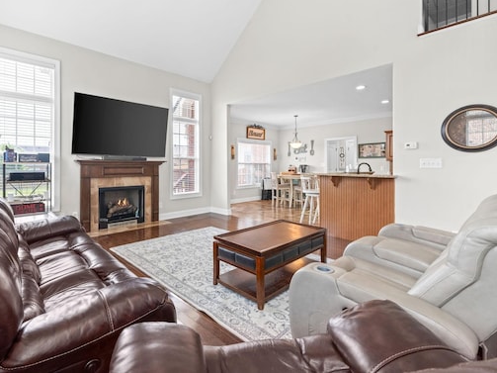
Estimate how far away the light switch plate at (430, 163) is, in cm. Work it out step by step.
Edge pixels: (419, 163), (442, 163)
True size: about 29.4 cm
Size in pixels = 442 - 419 = 23 px
Focal length: about 260 px
Depth = focal length * true size / size in pixels = 260 * 29.4 / 23 = 332.3 cm
